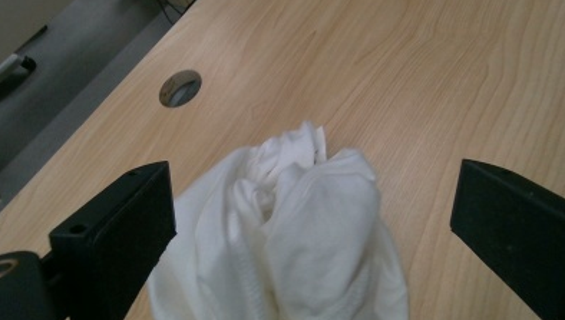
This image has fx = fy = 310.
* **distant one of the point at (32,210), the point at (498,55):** the point at (32,210)
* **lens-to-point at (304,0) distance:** 33.1 centimeters
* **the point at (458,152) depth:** 21.3 centimeters
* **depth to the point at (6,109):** 145.1 centimeters
